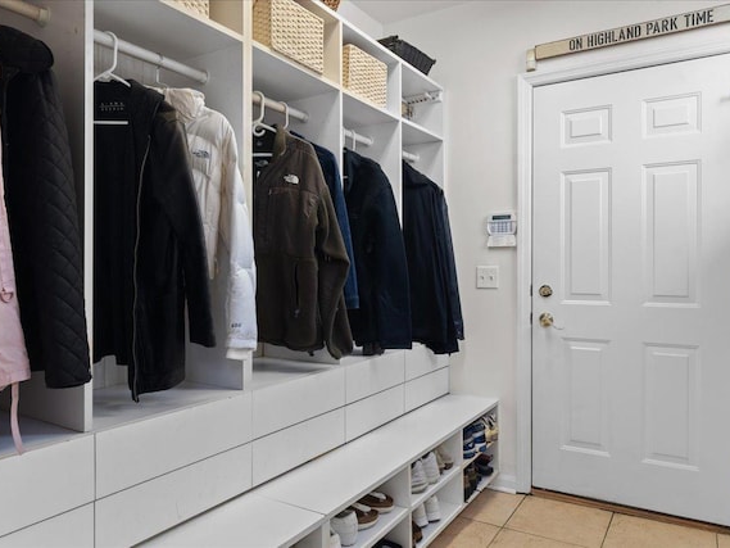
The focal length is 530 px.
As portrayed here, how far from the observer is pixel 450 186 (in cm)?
305

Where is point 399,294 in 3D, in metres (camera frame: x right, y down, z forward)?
(0.15, 0.09, 2.29)

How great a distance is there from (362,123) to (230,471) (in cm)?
176

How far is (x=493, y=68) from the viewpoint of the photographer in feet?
9.56

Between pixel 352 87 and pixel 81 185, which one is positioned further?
pixel 352 87

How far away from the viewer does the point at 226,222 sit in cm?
158

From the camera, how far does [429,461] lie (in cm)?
223

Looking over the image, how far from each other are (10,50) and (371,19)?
2.39 m

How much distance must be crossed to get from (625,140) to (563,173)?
319mm

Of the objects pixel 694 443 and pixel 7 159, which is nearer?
pixel 7 159

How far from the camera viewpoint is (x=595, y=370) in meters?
2.67

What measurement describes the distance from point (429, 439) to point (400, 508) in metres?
0.32

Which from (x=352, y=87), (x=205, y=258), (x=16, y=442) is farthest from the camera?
(x=352, y=87)

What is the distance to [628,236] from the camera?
8.50 feet

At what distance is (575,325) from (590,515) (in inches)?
36.2

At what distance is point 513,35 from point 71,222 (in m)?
2.52

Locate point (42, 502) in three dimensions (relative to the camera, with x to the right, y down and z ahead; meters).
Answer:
(-0.68, 0.49, 1.14)

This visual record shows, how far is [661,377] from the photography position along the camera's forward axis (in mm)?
2528

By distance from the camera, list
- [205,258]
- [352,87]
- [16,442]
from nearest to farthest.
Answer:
[16,442]
[205,258]
[352,87]

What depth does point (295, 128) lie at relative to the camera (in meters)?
2.26

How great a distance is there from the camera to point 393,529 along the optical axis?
2.02m

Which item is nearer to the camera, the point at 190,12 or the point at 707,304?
the point at 190,12

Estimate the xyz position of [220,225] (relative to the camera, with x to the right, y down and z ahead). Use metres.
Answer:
(-0.43, -0.15, 1.59)
